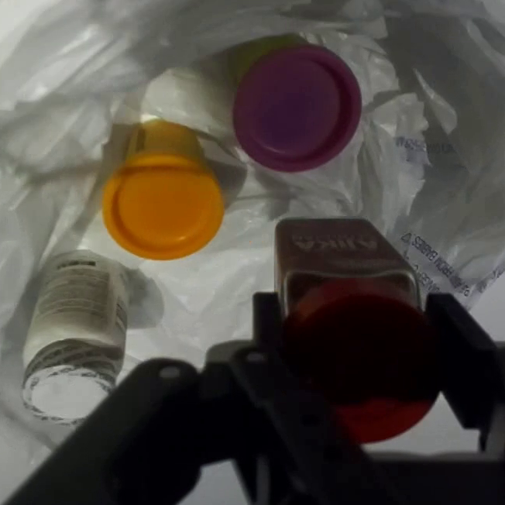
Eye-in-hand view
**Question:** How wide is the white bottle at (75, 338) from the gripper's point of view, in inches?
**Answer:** 1.8in

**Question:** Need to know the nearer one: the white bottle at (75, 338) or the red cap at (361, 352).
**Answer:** the red cap

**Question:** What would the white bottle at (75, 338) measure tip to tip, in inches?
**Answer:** 3.4in

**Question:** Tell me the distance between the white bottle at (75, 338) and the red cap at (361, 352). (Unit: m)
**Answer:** 0.152m

